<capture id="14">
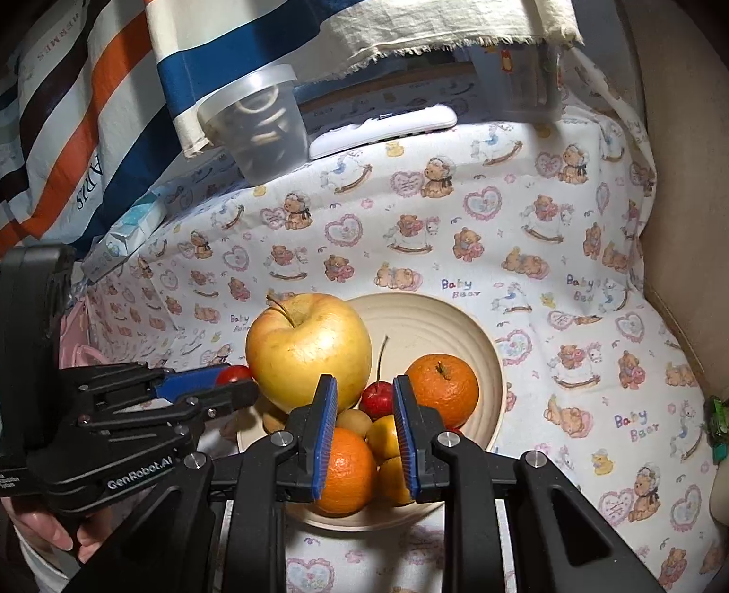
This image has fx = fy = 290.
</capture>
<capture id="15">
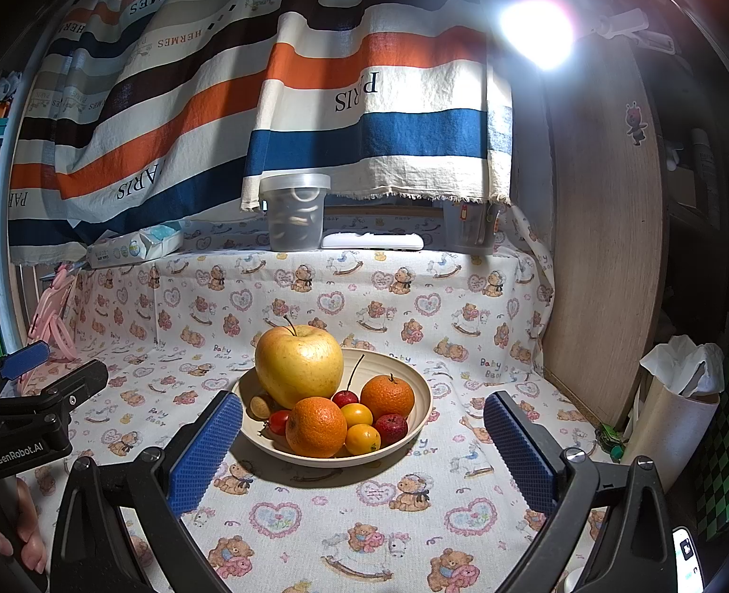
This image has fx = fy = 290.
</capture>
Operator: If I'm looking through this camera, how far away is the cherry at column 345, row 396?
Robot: 25.8 centimeters
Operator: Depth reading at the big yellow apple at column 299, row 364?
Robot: 24.0 centimeters
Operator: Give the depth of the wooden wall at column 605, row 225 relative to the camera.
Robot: 24.8 centimeters
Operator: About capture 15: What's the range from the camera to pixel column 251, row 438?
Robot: 18.8 centimeters
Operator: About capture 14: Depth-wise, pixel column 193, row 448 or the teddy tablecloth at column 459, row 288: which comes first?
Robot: pixel column 193, row 448
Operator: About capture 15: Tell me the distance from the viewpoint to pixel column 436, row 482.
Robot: 17.9 centimeters
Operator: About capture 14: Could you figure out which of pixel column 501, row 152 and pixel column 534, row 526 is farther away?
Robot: pixel column 501, row 152
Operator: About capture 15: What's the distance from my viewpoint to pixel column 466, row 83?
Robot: 27.1 centimeters
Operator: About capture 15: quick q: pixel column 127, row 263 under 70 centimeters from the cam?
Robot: yes
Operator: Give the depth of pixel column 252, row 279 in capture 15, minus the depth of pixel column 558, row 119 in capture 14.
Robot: 20.7 centimeters
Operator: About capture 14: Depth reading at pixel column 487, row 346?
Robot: 18.6 centimeters
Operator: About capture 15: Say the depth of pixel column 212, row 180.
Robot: 39.0 centimeters
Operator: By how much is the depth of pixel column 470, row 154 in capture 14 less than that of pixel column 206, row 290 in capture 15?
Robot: 18.0 centimeters
